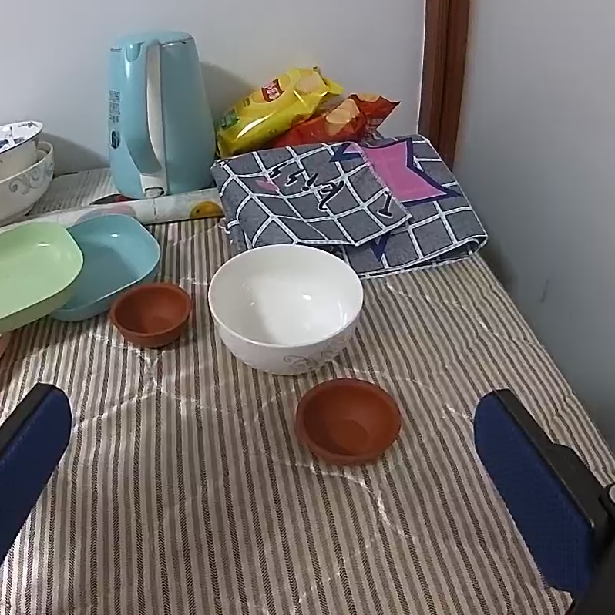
Operator: If the two vertical halves of the frame changed places, would the blue kettle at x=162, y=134 be found to the right of the centre line?
Robot: yes
Operator: Of the right or left border of the picture, which does the blue kettle sit nearer to?
Robot: left
Operator: Which border of the frame, right or left, lies nearest the blue plate at x=119, y=253?
Robot: left
Operator: Suppose a robot drags the blue plate at x=119, y=253 a little to the right. Relative to the image, is that away from the centre or toward the centre?
Robot: toward the centre
